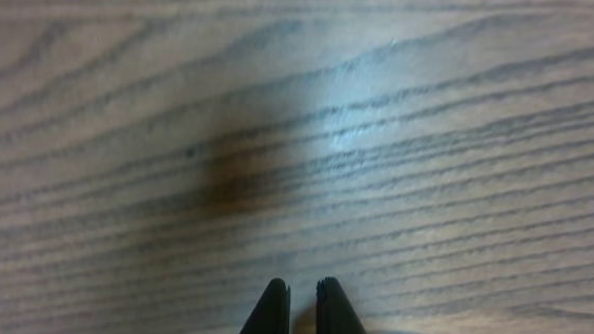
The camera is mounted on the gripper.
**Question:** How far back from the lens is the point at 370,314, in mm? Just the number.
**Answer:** 137

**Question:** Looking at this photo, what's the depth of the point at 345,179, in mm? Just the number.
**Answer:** 132

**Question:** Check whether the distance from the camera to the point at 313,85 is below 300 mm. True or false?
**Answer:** true

